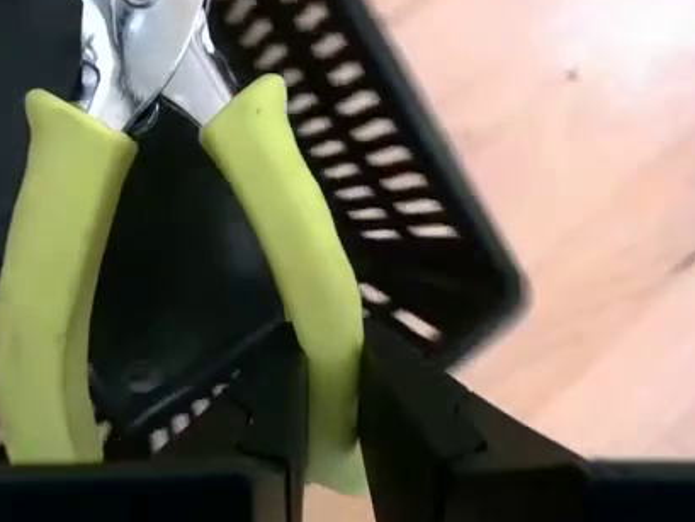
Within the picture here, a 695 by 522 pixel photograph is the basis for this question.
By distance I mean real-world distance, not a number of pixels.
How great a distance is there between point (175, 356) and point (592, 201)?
157mm

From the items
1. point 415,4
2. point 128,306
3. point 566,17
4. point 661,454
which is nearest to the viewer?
point 128,306

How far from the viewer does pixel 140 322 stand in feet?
0.499

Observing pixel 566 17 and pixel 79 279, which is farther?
pixel 566 17

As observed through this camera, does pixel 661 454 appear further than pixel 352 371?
Yes

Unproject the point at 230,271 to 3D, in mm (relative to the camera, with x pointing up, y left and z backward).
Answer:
(-3, 35, -161)

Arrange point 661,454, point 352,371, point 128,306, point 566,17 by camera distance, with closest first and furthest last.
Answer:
point 352,371, point 128,306, point 566,17, point 661,454

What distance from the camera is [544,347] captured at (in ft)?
0.683

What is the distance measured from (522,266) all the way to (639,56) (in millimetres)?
91

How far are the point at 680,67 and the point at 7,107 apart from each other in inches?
9.26

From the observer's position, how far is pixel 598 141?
212 millimetres

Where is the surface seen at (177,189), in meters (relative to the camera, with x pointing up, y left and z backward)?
(0.020, 0.049, -0.153)

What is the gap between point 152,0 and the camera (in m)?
0.088

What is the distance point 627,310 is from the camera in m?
0.222

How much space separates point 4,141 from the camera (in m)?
0.134

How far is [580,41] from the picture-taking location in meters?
0.206

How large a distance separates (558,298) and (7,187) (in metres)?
0.183

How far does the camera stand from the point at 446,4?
0.185 metres

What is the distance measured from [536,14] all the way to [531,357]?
4.73 inches

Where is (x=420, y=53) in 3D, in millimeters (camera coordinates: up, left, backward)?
(67, -23, -182)

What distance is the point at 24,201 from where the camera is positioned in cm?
8.4
